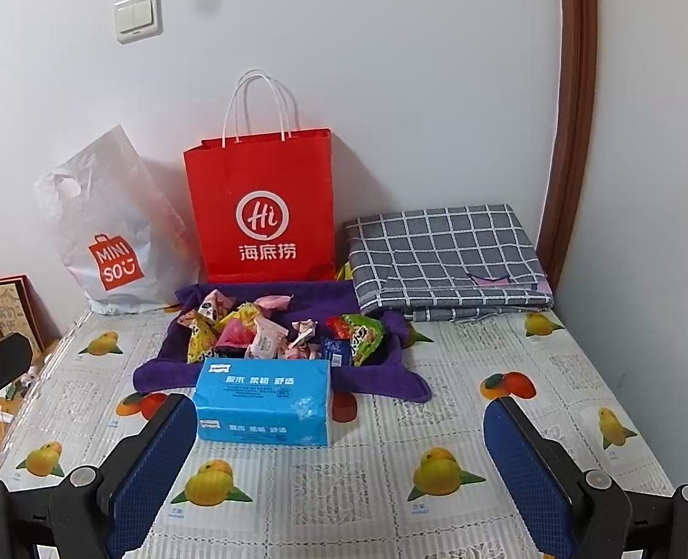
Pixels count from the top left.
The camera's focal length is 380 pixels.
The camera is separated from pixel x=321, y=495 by 13.3 inches.
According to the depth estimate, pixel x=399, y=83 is 23.3 inches from the camera.
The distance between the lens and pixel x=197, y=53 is 20.8 inches.
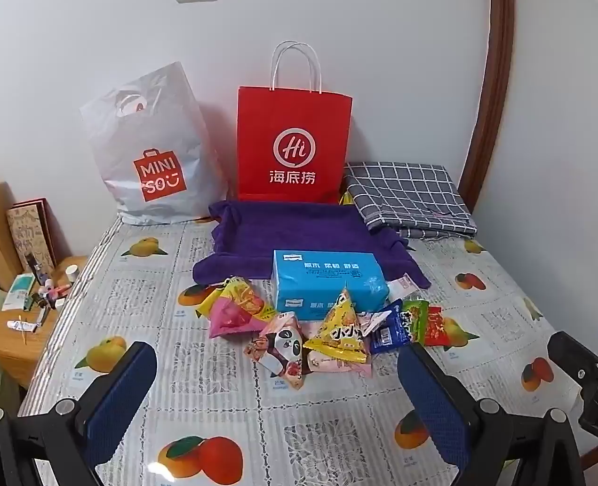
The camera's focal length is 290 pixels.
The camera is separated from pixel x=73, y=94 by 18.2 inches.
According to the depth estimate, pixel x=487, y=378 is 12.5 inches from the camera.
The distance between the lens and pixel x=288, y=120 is 20.8 inches.
